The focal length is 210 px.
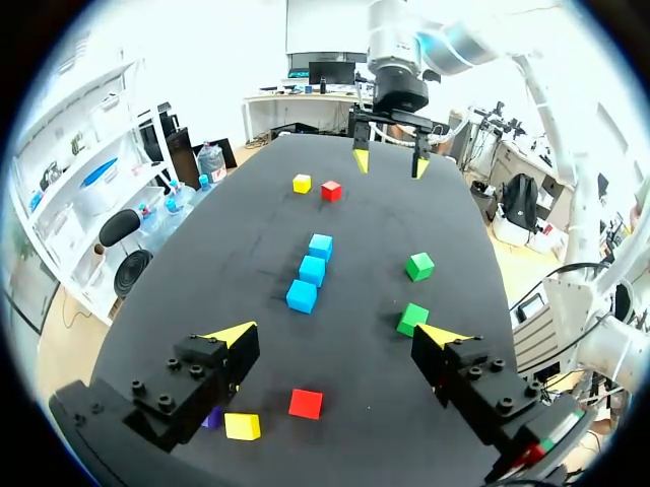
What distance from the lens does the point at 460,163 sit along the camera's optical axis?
7.497 ft

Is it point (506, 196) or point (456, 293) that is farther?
point (506, 196)

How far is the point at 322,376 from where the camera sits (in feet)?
0.718

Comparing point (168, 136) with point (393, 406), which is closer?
point (393, 406)

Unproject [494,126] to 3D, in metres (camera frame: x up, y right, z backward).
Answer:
(1.288, 1.683, -1.513)

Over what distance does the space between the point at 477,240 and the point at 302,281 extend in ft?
1.209

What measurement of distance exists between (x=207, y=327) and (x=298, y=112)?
3.422 metres

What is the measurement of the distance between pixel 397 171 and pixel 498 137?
1.943m

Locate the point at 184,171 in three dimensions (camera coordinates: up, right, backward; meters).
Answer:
(0.656, -1.299, -1.424)

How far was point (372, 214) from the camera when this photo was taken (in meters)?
0.422

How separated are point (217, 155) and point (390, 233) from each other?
6.534ft

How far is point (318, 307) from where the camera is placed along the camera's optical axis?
0.283m

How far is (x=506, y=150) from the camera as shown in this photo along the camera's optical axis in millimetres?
1339

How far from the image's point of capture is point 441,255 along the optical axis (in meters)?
0.355

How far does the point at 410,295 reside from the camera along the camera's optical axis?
0.298 m

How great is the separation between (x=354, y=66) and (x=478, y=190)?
7.216 ft

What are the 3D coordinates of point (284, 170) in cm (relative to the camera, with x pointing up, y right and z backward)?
(20.8, -13.5, -54.1)

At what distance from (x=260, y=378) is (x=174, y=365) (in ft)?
0.657

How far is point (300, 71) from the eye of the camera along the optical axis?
2447 millimetres

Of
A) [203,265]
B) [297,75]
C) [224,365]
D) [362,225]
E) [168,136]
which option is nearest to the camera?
[224,365]

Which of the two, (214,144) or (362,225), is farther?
(214,144)

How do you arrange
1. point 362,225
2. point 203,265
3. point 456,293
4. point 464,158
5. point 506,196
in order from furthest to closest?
point 464,158 > point 506,196 > point 362,225 > point 203,265 > point 456,293

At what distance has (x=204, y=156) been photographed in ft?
5.329
